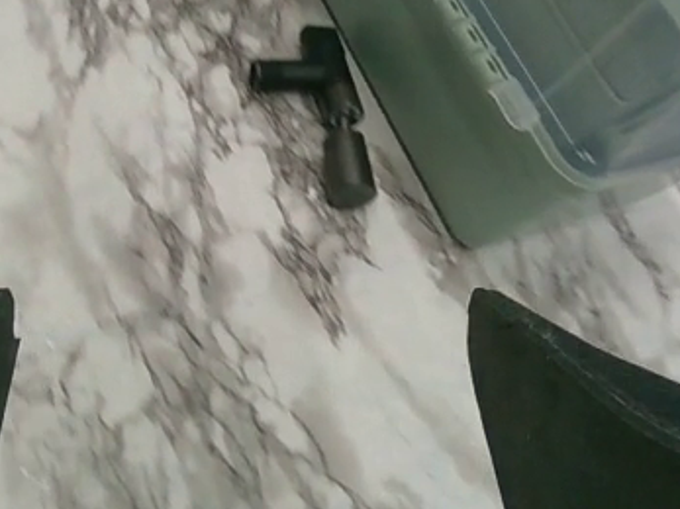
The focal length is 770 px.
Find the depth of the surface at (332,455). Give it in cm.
38 centimeters.

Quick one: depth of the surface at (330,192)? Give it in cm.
44 centimeters.

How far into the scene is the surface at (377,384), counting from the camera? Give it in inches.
16 inches.

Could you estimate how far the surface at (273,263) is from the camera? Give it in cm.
42 centimeters.

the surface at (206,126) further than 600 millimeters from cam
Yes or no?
No.

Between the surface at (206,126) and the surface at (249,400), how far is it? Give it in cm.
16 centimeters.

